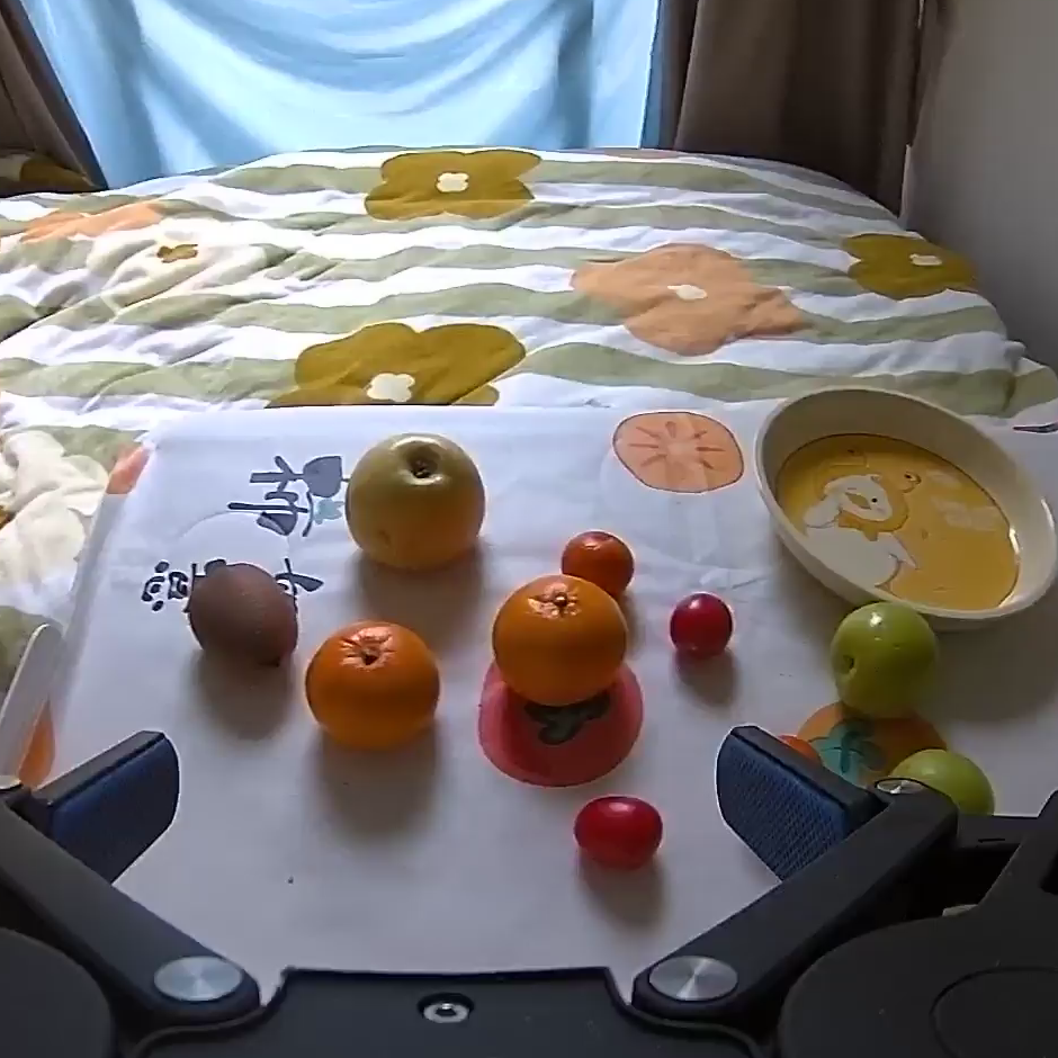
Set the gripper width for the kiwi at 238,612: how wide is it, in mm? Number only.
55
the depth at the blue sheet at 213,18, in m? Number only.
1.405
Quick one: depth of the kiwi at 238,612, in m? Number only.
0.389
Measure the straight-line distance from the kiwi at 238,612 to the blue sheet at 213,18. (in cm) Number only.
154.6
